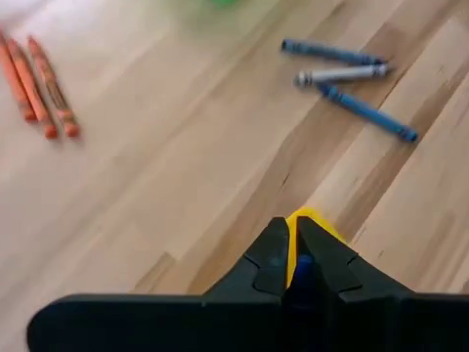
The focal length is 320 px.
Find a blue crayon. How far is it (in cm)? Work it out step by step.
Location: (343, 99)
Edges: (316, 84), (417, 139)
Span in pixels = sqrt((417 - 316)**2 + (139 - 84)**2) = 115 px
True span ~ 9.5 cm
Distance = focal length * true span / span in pixels = 320 * 9.5 / 115 = 26.4 cm
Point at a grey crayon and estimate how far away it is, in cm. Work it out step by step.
Location: (369, 71)
Edges: (294, 80), (391, 68)
Span in pixels = sqrt((391 - 294)**2 + (80 - 68)**2) = 98 px
True span ~ 8.7 cm
Distance = focal length * true span / span in pixels = 320 * 8.7 / 98 = 28.4 cm
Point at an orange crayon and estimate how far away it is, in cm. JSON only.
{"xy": [20, 60], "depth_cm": 23.9}
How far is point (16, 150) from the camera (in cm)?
22.8
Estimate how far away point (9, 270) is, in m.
0.210
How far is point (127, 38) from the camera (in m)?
0.259
